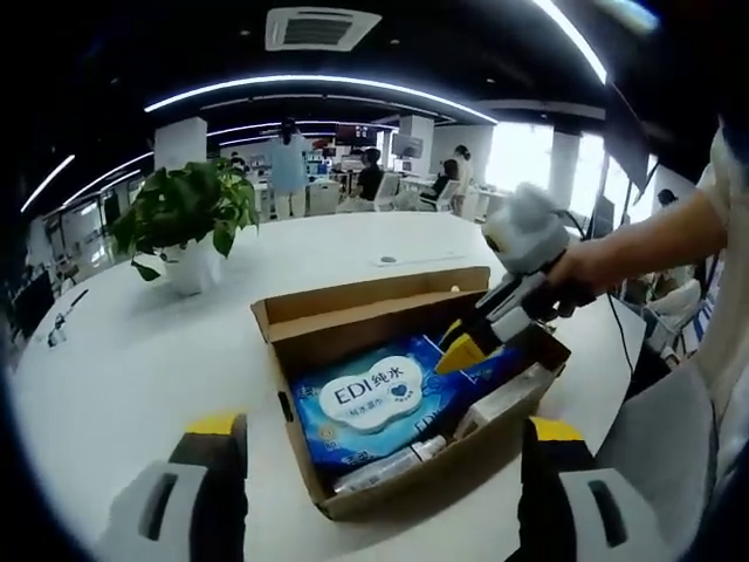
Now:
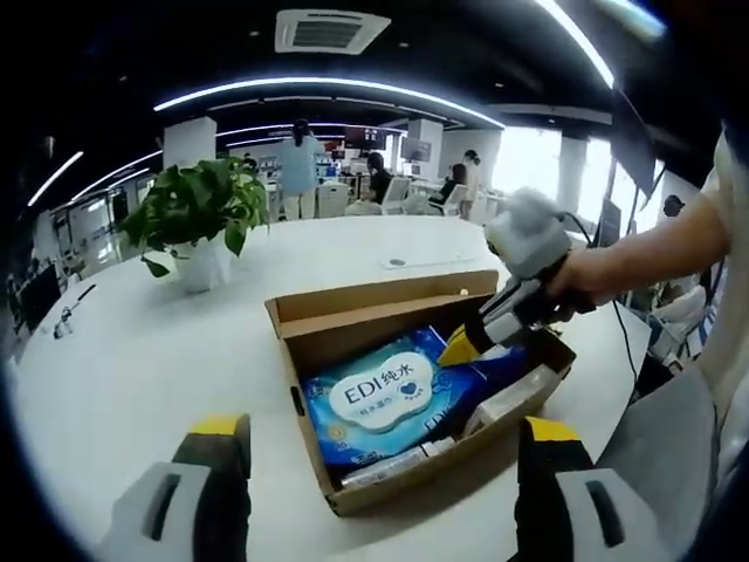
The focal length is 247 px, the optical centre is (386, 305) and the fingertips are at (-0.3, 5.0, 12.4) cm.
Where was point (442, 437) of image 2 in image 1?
[433, 436]
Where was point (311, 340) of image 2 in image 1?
[300, 342]
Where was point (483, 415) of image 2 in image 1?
[477, 416]
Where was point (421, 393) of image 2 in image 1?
[411, 396]
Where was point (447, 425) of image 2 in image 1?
[438, 426]
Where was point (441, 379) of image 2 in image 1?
[431, 382]
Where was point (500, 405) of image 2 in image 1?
[493, 406]
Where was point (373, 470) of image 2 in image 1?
[366, 474]
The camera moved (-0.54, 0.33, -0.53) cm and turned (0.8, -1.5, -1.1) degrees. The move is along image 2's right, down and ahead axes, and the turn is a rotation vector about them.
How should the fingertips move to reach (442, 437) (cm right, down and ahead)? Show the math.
Same point in image 1: (433, 436)
Lens distortion: too large to triangulate
Depth ≈ 21.7 cm
Right of the camera ≈ 5.7 cm
Down from the camera ≈ 13.1 cm
From the fingertips = (right, down, depth) - fingertips = (5.7, 13.1, 21.7) - (-0.3, 5.0, 12.4) = (6.0, 8.1, 9.3) cm
If I closed now, would that point be between the fingertips? no
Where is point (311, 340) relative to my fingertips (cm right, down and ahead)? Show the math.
Same point in image 1: (300, 342)
Lens distortion: small
Without the rotation = (300, 342) rotated by (-0.8, 1.5, 1.1) degrees = (306, 344)
Disparity in x = 306 - 311 = -5 px, too small to triangulate
Depth ≈ 23.5 cm
Right of the camera ≈ -7.3 cm
Down from the camera ≈ 3.4 cm
From the fingertips = (right, down, depth) - fingertips = (-7.3, 3.4, 23.5) - (-0.3, 5.0, 12.4) = (-7.0, -1.6, 11.1) cm
If I closed now, would that point be between the fingertips? no
